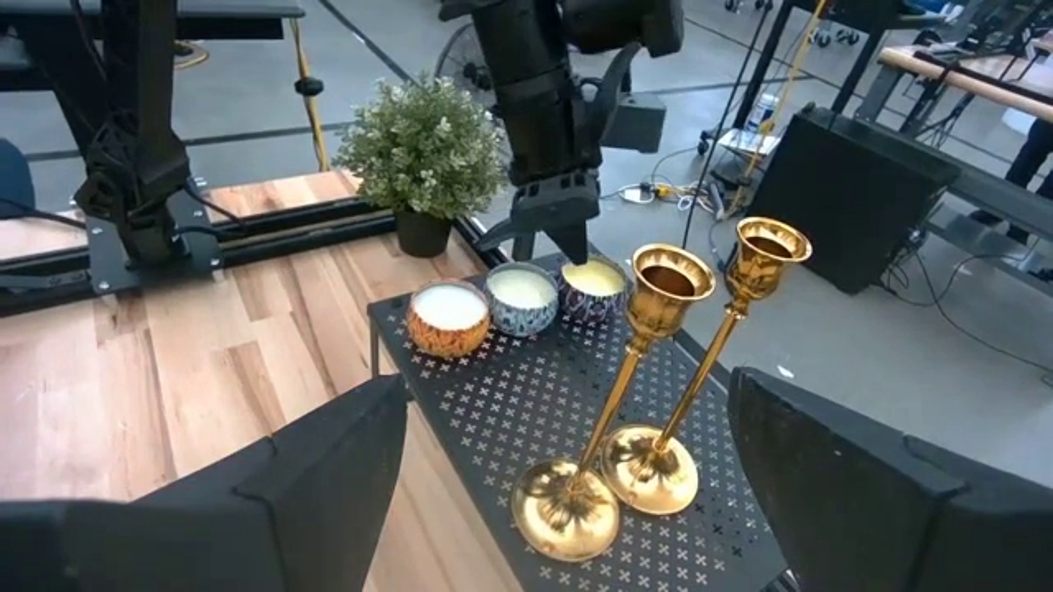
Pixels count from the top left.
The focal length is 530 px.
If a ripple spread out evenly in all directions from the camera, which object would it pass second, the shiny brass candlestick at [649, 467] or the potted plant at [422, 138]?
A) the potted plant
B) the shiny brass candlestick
A
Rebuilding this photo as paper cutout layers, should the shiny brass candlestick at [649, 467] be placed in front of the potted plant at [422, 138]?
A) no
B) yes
B
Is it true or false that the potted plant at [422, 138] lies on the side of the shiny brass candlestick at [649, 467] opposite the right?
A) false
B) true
B
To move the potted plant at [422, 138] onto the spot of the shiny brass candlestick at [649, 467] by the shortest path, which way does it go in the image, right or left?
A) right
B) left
A
